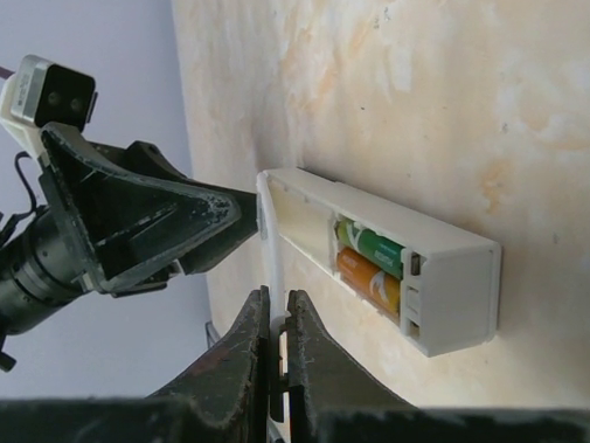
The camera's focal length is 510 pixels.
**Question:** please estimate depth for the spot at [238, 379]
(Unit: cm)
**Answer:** It's roughly 8.2 cm from the lens.

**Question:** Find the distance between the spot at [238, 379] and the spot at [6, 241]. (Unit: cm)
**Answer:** Roughly 30.5 cm in a straight line.

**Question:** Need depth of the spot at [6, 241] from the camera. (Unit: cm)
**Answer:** It's roughly 32.9 cm from the lens.

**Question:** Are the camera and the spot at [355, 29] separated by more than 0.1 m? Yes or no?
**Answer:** Yes.

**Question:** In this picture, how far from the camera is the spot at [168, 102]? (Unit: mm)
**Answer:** Its depth is about 714 mm.

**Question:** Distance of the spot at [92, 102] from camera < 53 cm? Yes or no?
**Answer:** Yes.

